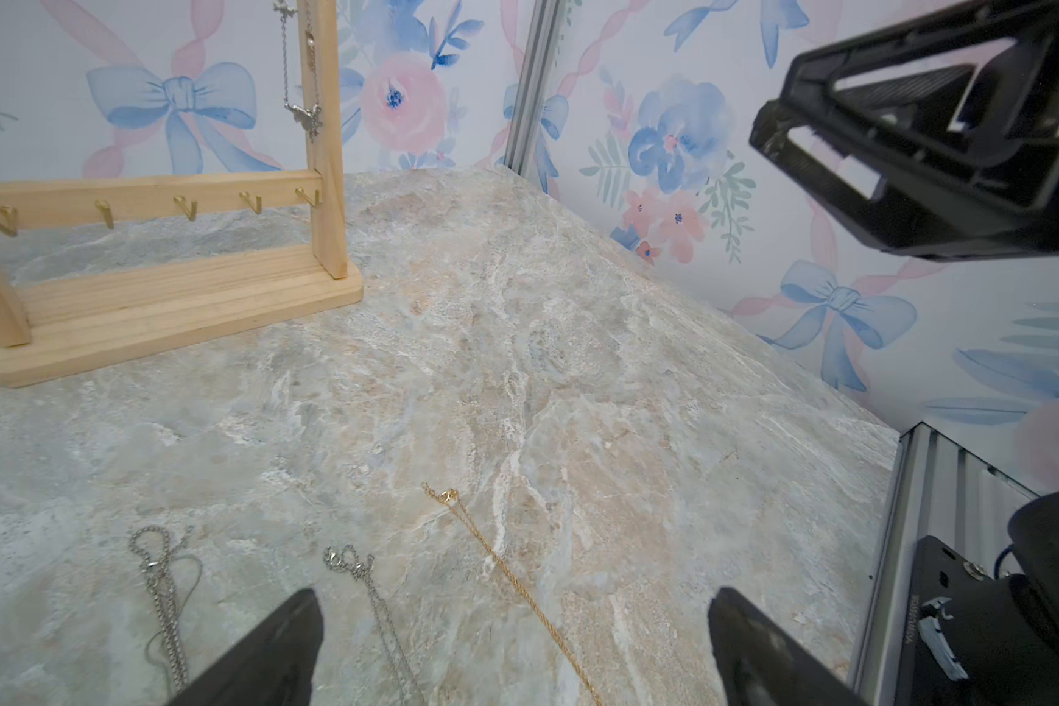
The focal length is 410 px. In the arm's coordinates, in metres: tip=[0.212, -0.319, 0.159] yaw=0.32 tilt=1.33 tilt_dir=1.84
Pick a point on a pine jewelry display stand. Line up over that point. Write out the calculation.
Pine jewelry display stand: at (151, 304)
Where the gripper would land: below the picture
Offset right in the picture ≈ -0.253 m
Offset up in the picture ≈ 0.224 m
Picture right, in the arm's axes = (cos(yaw), sin(yaw)) = (cos(0.32), sin(0.32)) = (0.949, 0.315)
Picture up, in the arm's axes = (-sin(yaw), cos(yaw)) = (-0.315, 0.949)
Move = offset right · picture right + offset up · picture up = -0.253 · (0.949, 0.315) + 0.224 · (-0.315, 0.949) = (-0.311, 0.133) m
Target = tip + move = (0.212, -0.319) + (-0.311, 0.133) = (-0.099, -0.186) m
Distance to move = √((-0.311)² + 0.133²) = 0.338 m
Lined up already (within 0.02 m)? 0.338 ≥ 0.02, so no
